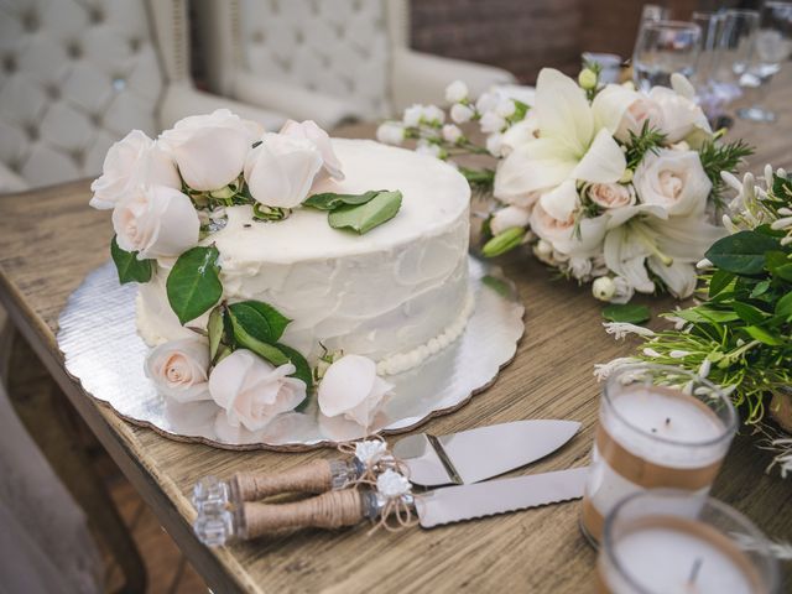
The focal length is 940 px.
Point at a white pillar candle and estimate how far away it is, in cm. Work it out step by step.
Pixel: (655, 438)
Opposite edges: (582, 517), (712, 385)
Apparent size = √((712 − 582)² + (517 − 385)²) = 185 px
Actual size ≈ 11.1 cm
Distance from the camera = focal length × actual size / apparent size = 940 × 11.1 / 185 = 56.4 cm
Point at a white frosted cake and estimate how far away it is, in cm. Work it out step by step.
Pixel: (345, 267)
Opposite edges: (137, 309), (467, 243)
Apparent size = √((467 − 137)² + (309 − 243)²) = 337 px
Actual size ≈ 25.8 cm
Distance from the camera = focal length × actual size / apparent size = 940 × 25.8 / 337 = 72.0 cm
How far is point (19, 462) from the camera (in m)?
1.025
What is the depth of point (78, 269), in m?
0.895
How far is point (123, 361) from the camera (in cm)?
75.1
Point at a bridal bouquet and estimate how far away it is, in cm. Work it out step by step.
Pixel: (589, 175)
Opposite edges: (385, 123), (723, 230)
Apparent size = √((723 − 385)² + (230 − 123)²) = 355 px
Actual size ≈ 31.1 cm
Distance from the camera = focal length × actual size / apparent size = 940 × 31.1 / 355 = 82.3 cm
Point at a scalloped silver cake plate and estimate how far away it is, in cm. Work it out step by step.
Pixel: (410, 402)
Opposite edges: (68, 369), (514, 354)
Apparent size = √((514 − 68)² + (369 − 354)²) = 446 px
Actual size ≈ 35.2 cm
Distance from the camera = focal length × actual size / apparent size = 940 × 35.2 / 446 = 74.2 cm
